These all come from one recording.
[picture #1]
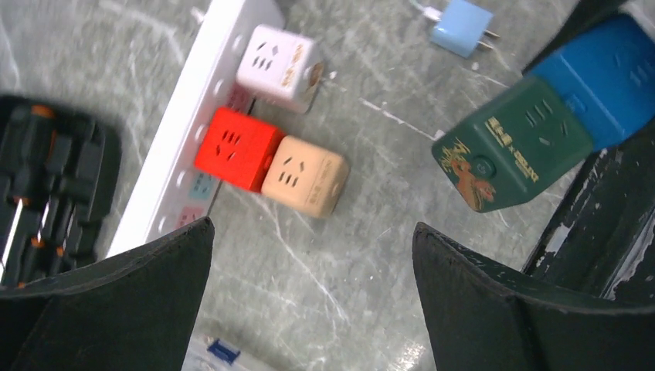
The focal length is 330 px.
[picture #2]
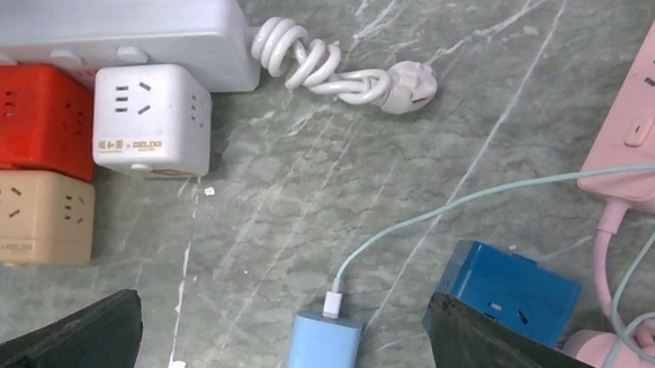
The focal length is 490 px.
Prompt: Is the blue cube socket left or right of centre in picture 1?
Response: right

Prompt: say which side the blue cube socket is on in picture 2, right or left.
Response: right

